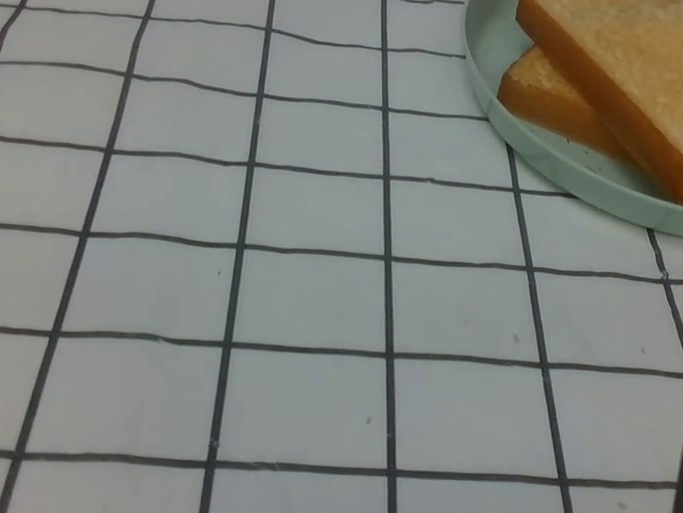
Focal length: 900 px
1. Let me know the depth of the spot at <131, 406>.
0.248 meters
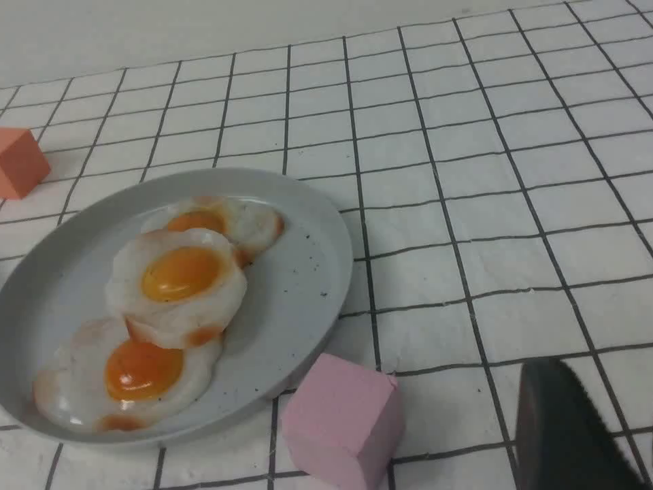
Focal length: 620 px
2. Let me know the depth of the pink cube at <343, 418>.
0.226 meters
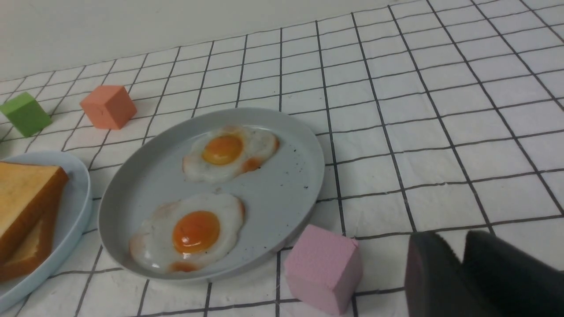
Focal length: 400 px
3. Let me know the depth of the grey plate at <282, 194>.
0.322 meters
